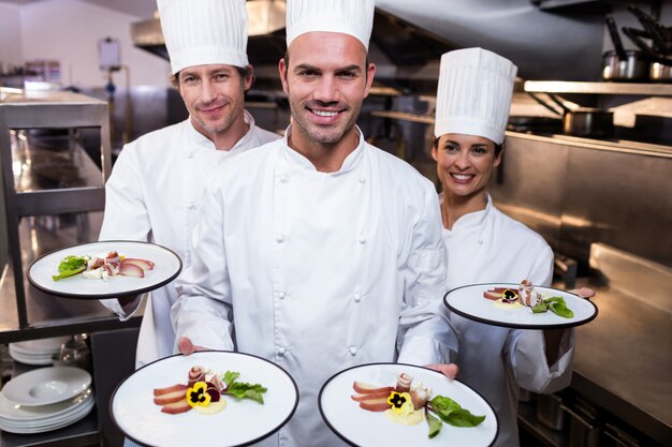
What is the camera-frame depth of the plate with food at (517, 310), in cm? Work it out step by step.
Opposite edges: (443, 299), (598, 312)
Physical size across the view ≈ 37.5 cm
Size in the image = √((598 - 443)² + (312 - 299)²) = 156 px
Focal length ≈ 620 px
Depth = focal length × physical size / size in the image = 620 × 37.5 / 156 = 149.0 cm
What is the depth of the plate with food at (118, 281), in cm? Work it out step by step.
Opposite edges: (28, 269), (182, 269)
Physical size across the view ≈ 38.2 cm
Size in the image = 182 - 28 = 154 px
Depth = focal length × physical size / size in the image = 620 × 38.2 / 154 = 153.8 cm
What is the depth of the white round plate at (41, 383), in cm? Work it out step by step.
Opposite edges: (2, 393), (91, 378)
Physical size across the view ≈ 33.8 cm
Size in the image = √((91 - 2)² + (393 - 378)²) = 90 px
Depth = focal length × physical size / size in the image = 620 × 33.8 / 90 = 232.8 cm
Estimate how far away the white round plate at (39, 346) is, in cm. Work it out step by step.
Opposite edges: (8, 346), (67, 339)
Physical size across the view ≈ 24.2 cm
Size in the image = √((67 - 8)² + (346 - 339)²) = 59 px
Depth = focal length × physical size / size in the image = 620 × 24.2 / 59 = 254.3 cm
